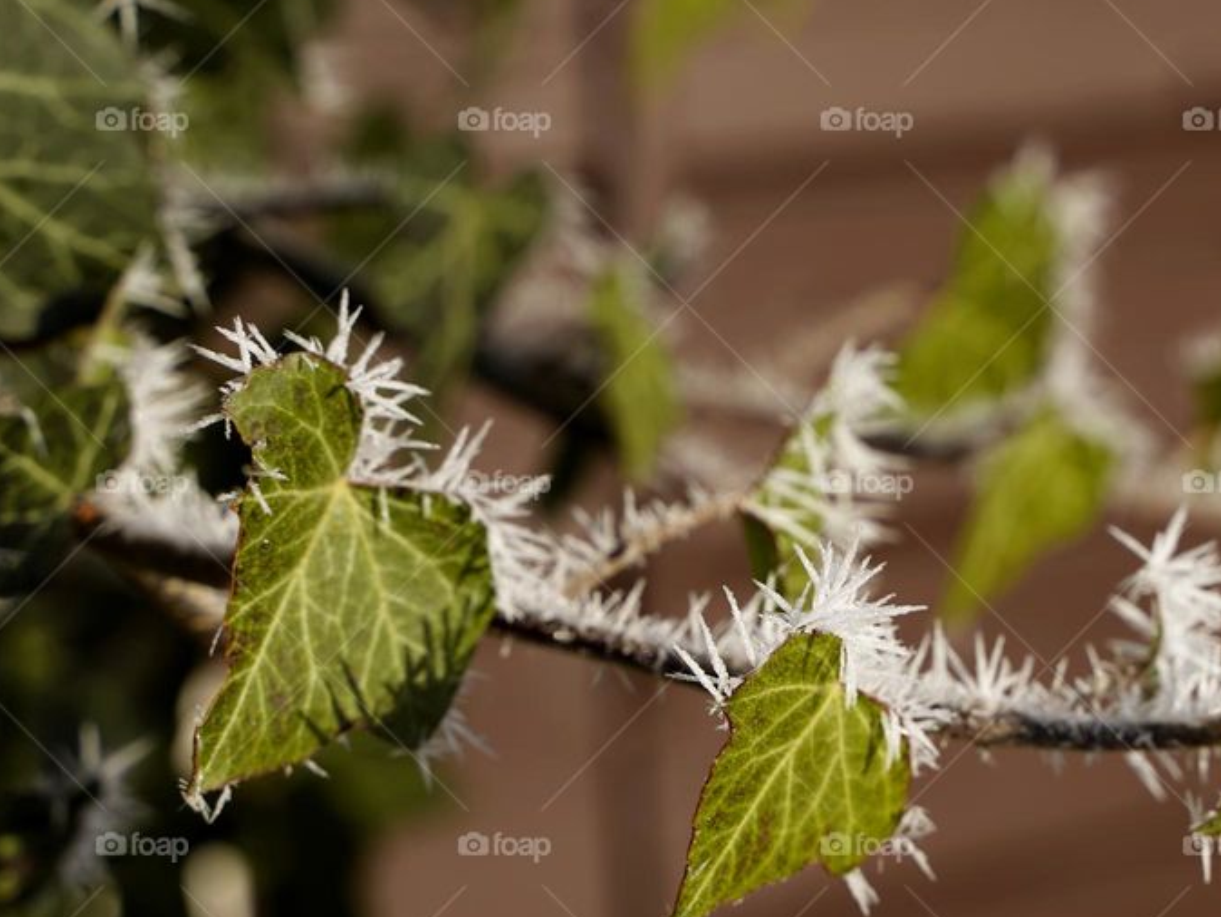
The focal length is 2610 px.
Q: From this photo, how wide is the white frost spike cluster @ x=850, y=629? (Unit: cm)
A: 1.8 cm
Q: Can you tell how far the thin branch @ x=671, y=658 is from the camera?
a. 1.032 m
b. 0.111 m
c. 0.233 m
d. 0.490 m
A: c
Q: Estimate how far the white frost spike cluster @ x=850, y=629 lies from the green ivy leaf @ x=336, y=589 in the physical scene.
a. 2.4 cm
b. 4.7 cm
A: b
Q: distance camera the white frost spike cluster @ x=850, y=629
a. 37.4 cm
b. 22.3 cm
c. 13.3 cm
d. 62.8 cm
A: b
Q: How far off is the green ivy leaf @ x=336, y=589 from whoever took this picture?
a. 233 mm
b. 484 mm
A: a
